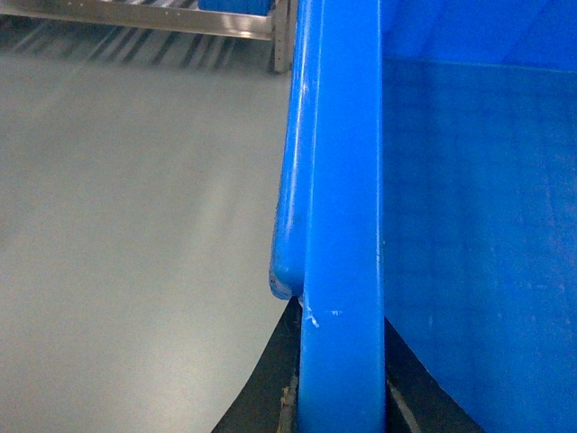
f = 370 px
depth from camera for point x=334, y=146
It's roughly 0.075m from the lens.
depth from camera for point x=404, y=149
It's roughly 0.257m from the lens.
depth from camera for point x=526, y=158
It's roughly 0.257m from the lens.
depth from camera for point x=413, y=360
It's roughly 0.073m from the lens.
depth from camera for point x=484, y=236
It's roughly 0.238m from the lens.
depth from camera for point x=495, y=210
It's roughly 0.243m from the lens.
